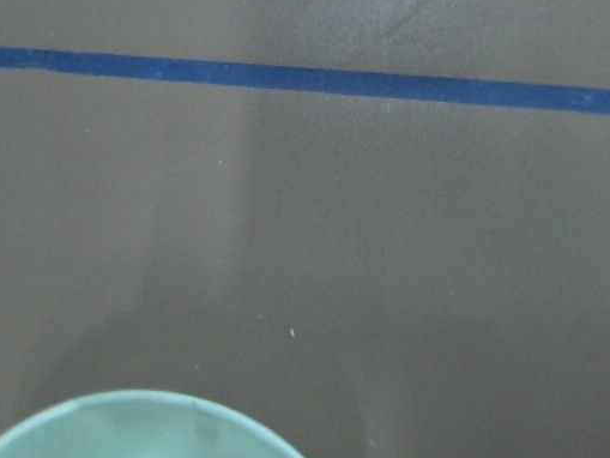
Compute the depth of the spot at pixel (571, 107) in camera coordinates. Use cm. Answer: 21.2 cm
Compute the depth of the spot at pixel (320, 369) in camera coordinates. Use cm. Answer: 20.5 cm
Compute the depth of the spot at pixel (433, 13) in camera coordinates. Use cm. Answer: 22.2 cm
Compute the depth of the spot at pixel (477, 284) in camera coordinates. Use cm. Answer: 20.5 cm
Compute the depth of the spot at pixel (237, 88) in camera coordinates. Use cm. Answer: 22.3 cm
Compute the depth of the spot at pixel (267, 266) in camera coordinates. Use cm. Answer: 21.2 cm
